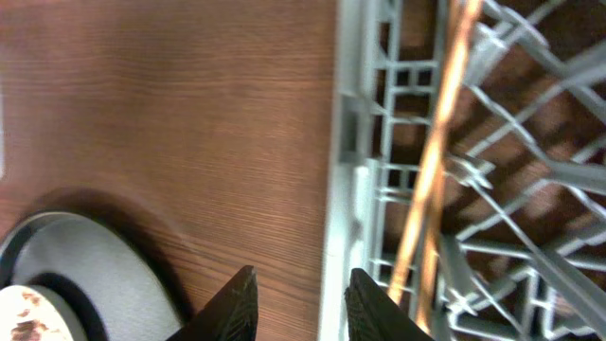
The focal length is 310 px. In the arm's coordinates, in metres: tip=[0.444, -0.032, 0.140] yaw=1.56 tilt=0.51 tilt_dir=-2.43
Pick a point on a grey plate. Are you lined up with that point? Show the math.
Grey plate: pixel (63, 254)
Spot straight below the gripper: (336, 241)
Error right in the picture ≈ -0.364 m
Error up in the picture ≈ -0.087 m
Picture right, in the arm's axes = (cos(yaw), sin(yaw)) = (cos(1.56), sin(1.56)) = (0.011, 1.000)
Picture up, in the arm's axes = (-sin(yaw), cos(yaw)) = (-1.000, 0.011)
Move = error right * picture right + error up * picture up = -0.364 * (0.011, 1.000) + (-0.087) * (-1.000, 0.011) = (0.083, -0.365) m
Goal = tip + move = (0.444, -0.032) + (0.083, -0.365) = (0.527, -0.397) m
Distance to move = sqrt(0.083^2 + (-0.365)^2) = 0.374 m
Lined up (within 0.02 m)? 0.374 >= 0.02, so no
